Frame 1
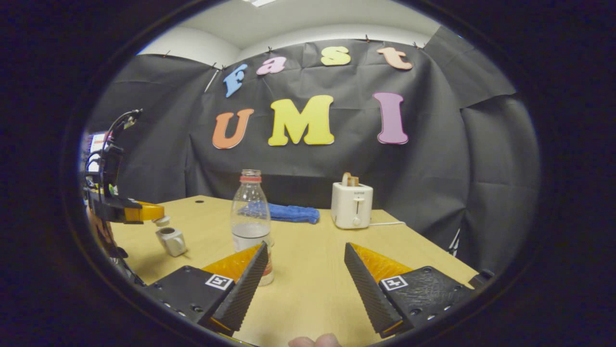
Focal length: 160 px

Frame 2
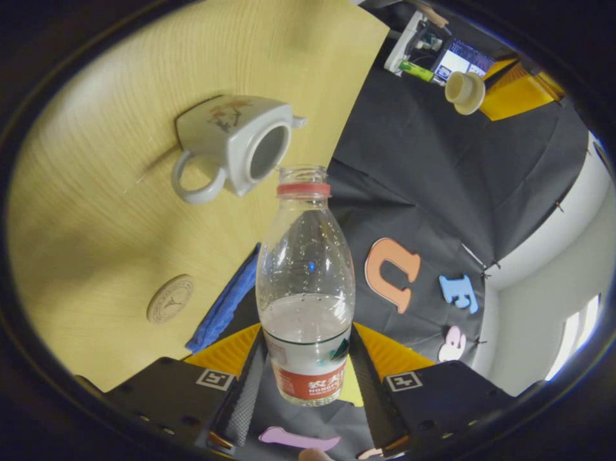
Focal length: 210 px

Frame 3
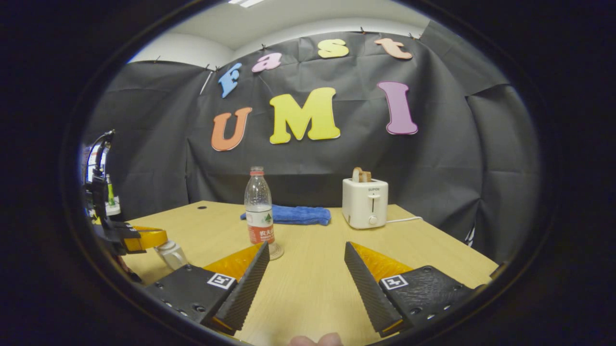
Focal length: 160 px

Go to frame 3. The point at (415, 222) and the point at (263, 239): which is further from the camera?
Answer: the point at (415, 222)
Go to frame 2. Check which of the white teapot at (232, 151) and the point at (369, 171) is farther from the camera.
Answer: the point at (369, 171)
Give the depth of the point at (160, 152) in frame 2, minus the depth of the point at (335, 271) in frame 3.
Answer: -15.5 centimeters
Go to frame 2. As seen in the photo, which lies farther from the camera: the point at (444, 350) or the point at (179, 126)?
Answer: the point at (444, 350)
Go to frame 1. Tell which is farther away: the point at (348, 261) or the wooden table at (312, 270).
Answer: the wooden table at (312, 270)
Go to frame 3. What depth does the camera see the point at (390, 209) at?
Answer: approximately 55.9 centimeters
